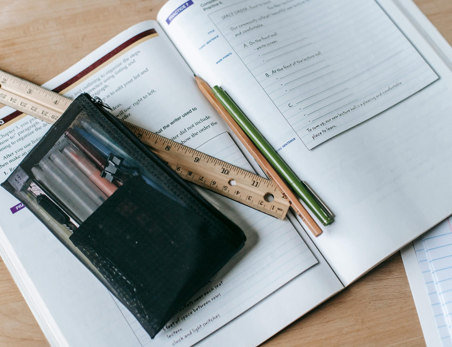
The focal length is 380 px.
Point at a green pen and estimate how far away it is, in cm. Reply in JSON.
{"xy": [276, 158], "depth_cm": 31.2}
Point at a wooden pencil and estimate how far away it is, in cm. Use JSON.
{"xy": [260, 158], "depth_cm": 31.6}
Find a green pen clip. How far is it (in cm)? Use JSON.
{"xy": [319, 200], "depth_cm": 30.5}
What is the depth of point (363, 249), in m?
0.297
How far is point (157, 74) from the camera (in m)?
0.346
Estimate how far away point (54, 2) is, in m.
0.376
